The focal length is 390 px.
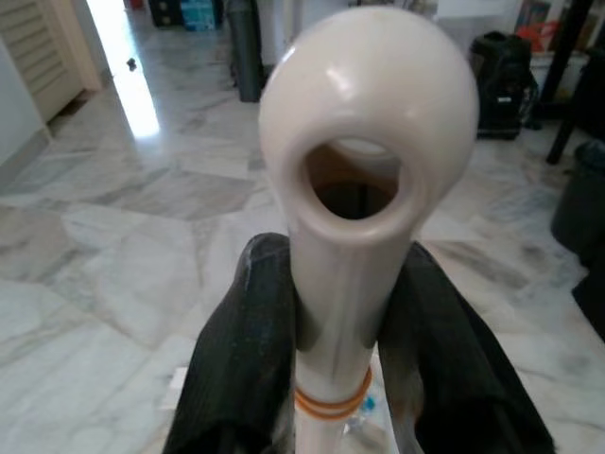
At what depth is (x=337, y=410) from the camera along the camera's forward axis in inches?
4.27

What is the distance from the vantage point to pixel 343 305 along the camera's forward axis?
0.238 ft

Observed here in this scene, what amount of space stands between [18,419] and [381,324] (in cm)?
104.0

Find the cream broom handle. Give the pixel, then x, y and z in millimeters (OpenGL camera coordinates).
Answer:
(364, 170), at (10, 9, -64)

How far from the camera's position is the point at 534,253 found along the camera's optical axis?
45.07 inches

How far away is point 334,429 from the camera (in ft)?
0.382

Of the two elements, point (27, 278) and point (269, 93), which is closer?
point (269, 93)

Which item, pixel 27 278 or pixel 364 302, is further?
pixel 27 278

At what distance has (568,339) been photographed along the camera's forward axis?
0.920m

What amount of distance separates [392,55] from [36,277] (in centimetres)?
133.1

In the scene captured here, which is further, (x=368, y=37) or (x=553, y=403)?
(x=553, y=403)

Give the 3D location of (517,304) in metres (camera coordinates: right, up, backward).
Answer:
(0.550, -0.202, -1.001)

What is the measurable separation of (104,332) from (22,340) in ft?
0.643

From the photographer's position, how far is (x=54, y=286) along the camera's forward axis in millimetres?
1084

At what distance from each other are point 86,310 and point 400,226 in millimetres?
1147

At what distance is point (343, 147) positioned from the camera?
2.48 inches

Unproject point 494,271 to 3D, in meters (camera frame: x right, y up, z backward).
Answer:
(0.535, -0.129, -1.092)

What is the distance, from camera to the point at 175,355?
0.914 m
